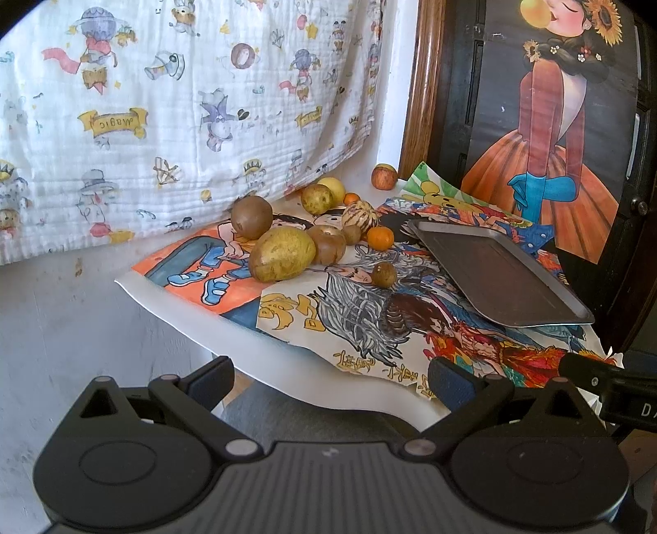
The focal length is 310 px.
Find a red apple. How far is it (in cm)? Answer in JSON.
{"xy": [384, 176], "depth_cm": 71.9}
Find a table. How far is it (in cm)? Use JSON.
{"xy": [287, 369], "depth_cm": 20.7}
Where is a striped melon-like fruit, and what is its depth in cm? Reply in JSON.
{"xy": [359, 214], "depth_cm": 40.8}
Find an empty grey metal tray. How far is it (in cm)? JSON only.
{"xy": [501, 275], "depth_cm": 38.6}
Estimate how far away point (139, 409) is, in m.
0.077
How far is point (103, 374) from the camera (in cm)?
28.0
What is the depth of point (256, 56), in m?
0.285
